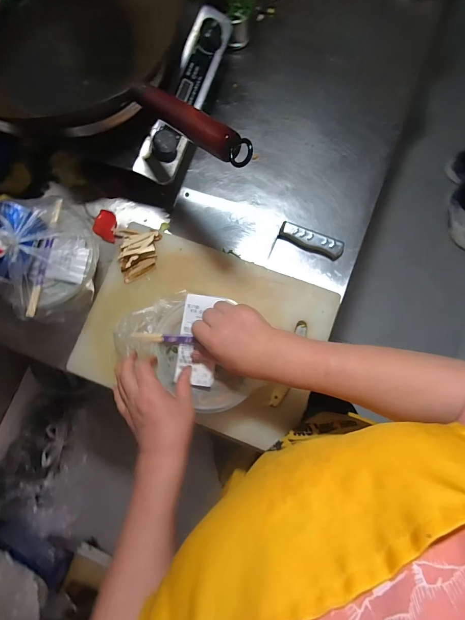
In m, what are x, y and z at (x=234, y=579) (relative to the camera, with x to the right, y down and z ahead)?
(0.001, 0.163, 0.187)

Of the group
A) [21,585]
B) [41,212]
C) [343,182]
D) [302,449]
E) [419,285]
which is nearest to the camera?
[302,449]

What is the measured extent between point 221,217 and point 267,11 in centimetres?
46.4

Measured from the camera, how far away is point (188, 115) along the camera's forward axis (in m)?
0.339

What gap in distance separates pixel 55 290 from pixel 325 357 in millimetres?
411

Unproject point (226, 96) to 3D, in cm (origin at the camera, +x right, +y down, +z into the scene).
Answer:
(-1.2, -42.0, 61.1)

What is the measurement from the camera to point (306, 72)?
619 millimetres

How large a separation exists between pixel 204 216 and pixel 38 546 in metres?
1.229

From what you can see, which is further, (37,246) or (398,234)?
(398,234)

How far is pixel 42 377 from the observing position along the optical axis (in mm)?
1134

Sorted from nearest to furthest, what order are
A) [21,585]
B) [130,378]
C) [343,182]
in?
1. [130,378]
2. [343,182]
3. [21,585]

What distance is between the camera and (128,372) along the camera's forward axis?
15.90 inches

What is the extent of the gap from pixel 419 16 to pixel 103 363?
0.910 m

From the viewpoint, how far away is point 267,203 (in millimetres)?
566

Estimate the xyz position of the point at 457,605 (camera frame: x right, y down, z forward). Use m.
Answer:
(0.104, 0.137, 0.144)

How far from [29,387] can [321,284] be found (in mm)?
1117

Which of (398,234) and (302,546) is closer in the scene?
(302,546)

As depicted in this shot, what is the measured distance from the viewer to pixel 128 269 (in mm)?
529

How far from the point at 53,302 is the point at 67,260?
68 mm

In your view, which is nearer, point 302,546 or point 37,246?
point 302,546

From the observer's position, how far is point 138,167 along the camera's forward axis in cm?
50.7

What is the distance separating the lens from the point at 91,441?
1239mm

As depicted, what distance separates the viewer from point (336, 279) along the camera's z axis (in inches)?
21.56
